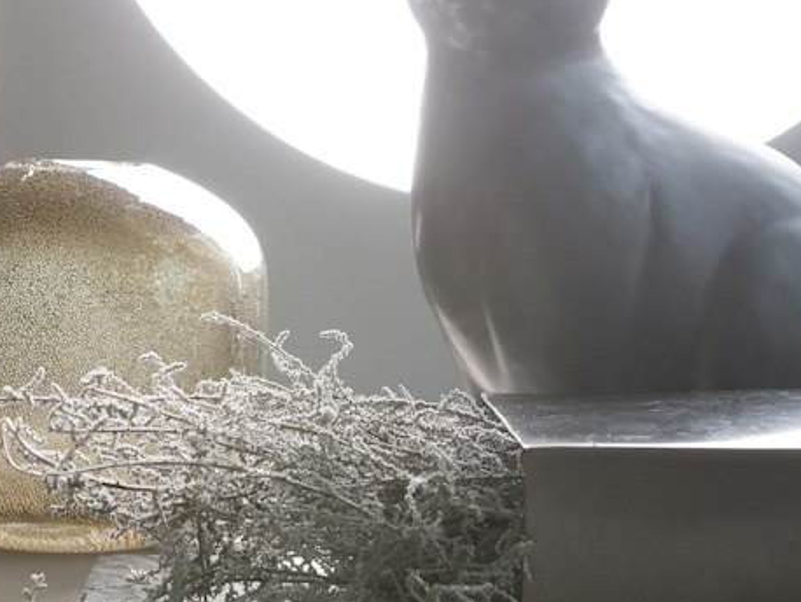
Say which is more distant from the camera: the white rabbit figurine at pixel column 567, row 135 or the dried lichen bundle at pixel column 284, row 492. The white rabbit figurine is farther.
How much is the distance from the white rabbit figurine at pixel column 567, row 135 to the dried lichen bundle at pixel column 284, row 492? That's roughly 160 millimetres.
